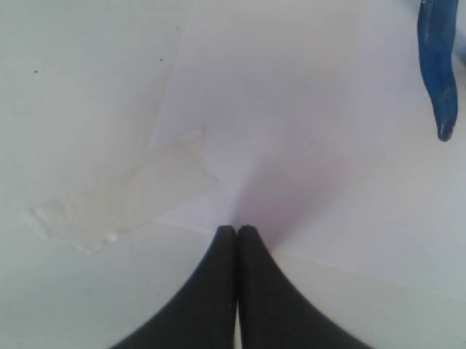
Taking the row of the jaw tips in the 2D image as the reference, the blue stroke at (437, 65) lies above it.
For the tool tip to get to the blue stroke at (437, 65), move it 86 mm right, 55 mm up and 58 mm forward.
